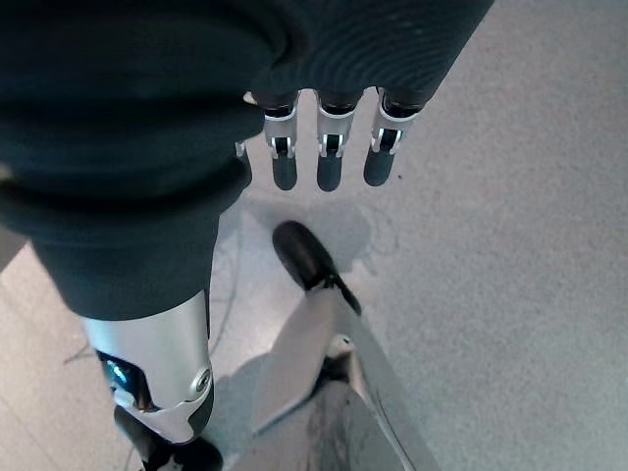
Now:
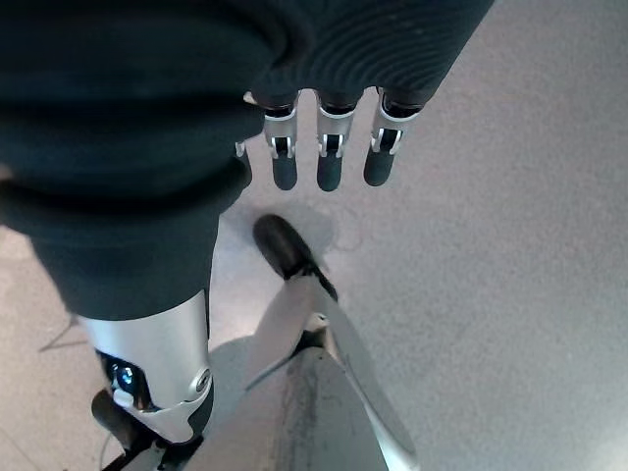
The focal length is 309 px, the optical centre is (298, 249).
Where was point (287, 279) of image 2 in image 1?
[308, 290]
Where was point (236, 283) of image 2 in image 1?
[255, 292]
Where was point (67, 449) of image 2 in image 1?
[90, 456]
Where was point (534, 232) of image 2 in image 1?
[585, 239]
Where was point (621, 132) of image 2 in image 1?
out of view
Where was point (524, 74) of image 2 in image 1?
[569, 64]
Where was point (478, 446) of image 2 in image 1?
out of view
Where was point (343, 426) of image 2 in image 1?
out of view
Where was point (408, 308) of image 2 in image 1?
[439, 323]
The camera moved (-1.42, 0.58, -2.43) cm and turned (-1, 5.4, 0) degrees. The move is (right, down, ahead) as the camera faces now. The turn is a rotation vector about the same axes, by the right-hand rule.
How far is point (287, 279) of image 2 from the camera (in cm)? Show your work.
In image 1: (308, 290)
Lens distortion: small
Corrected for the turn = (308, 290) rotated by (1, -5.4, 0) degrees = (279, 285)
Disparity in x = 279 - 287 = -8 px, too small to triangulate
Depth by eye ≈ 50.2 cm
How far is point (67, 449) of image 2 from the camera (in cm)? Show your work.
In image 1: (90, 456)
Lens distortion: small
Corrected for the turn = (90, 456) rotated by (1, -5.4, 0) degrees = (48, 463)
Disparity in x = 48 - 67 = -19 px
Pixels from centre = 48 - 298 = -250 px
Depth = (focal length * move right - pixels from centre * move ahead) / disparity = (309 * (-1.42) - (-250) * (-2.43)) / (-19) = (-438.78 - 607.5) / (-19) = -1046.28 / (-19) = 55.1 cm
